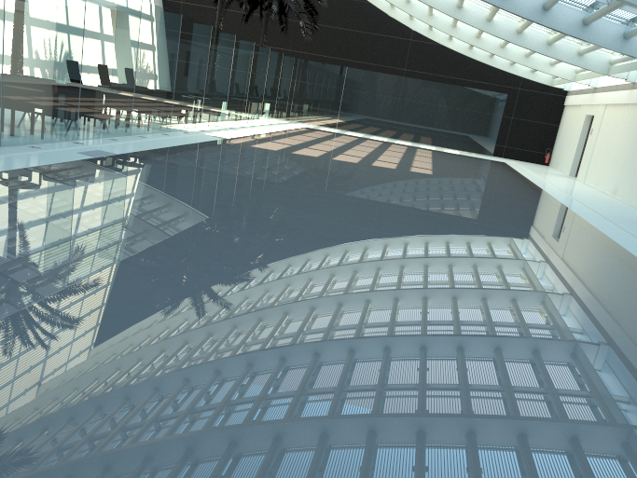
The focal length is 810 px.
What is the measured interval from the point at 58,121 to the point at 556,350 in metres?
10.5

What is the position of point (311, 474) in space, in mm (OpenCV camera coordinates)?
(-29, 1035, 3493)

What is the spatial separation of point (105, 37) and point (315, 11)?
74.7 ft

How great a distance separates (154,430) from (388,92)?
35271 millimetres

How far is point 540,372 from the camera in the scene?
226 inches

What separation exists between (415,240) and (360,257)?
78.0 inches

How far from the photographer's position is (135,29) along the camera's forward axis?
17450 mm

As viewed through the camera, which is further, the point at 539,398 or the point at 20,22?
the point at 20,22

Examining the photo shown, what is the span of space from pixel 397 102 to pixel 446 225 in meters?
26.0

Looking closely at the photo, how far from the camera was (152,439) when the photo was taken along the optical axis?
357cm

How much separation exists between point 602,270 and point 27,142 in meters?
8.87

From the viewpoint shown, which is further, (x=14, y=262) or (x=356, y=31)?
(x=356, y=31)

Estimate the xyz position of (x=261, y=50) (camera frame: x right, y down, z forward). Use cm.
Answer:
(-200, -637, 3005)

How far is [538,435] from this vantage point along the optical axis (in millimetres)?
4477

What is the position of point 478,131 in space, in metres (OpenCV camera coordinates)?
(7.01, -4.54, 37.74)

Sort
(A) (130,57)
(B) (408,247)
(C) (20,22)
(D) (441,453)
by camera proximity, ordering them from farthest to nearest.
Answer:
(A) (130,57)
(C) (20,22)
(B) (408,247)
(D) (441,453)

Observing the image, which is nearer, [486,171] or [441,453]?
[441,453]

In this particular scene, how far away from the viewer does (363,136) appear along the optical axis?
3735cm

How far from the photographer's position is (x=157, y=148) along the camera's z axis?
1675 centimetres

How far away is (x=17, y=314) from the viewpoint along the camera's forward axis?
5.00 m

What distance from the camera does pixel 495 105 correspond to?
3751 cm

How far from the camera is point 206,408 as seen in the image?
159 inches

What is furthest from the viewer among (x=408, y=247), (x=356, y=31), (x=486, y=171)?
(x=356, y=31)
